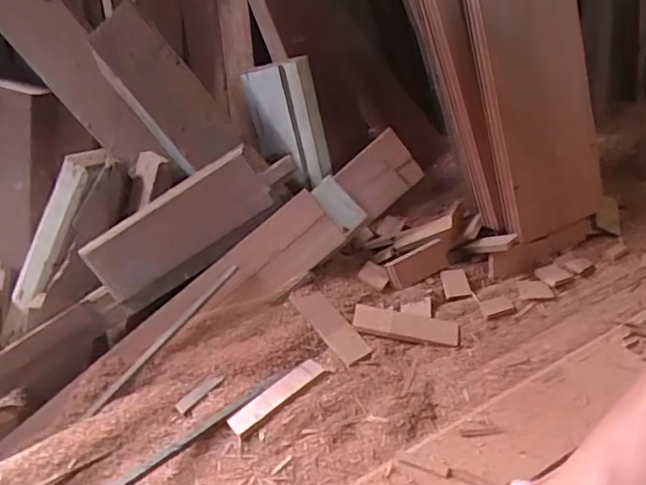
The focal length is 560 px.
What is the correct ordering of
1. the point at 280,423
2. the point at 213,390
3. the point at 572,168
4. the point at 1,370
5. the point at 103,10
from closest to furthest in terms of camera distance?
the point at 280,423 < the point at 213,390 < the point at 1,370 < the point at 103,10 < the point at 572,168

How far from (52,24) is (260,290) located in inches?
22.71

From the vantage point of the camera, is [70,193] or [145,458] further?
[70,193]

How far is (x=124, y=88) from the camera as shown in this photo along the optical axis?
0.93 metres

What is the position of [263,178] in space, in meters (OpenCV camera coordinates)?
(-0.096, -0.103, 0.907)

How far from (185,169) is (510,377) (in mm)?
610

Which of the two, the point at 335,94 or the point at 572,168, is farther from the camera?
the point at 572,168

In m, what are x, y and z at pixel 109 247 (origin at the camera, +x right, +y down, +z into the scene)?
(-0.343, 0.008, 0.899)

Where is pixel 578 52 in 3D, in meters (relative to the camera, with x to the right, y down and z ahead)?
(0.513, -0.382, 1.125)

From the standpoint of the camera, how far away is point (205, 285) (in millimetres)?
920

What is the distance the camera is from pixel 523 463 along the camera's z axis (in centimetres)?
62.3

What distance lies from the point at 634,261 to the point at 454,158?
40.1 centimetres

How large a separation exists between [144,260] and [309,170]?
32.7 cm

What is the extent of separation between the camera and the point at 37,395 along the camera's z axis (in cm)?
97.6

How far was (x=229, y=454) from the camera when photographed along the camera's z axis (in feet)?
2.45

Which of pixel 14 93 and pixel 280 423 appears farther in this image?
pixel 14 93

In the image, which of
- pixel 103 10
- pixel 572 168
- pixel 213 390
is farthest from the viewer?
pixel 572 168

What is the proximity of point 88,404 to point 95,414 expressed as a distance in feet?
0.11

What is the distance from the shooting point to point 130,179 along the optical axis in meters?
0.98

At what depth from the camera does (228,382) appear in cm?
82.8

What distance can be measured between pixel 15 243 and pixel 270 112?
0.60 meters

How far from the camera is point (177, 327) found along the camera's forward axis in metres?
0.91

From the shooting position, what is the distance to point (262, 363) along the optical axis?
2.732ft
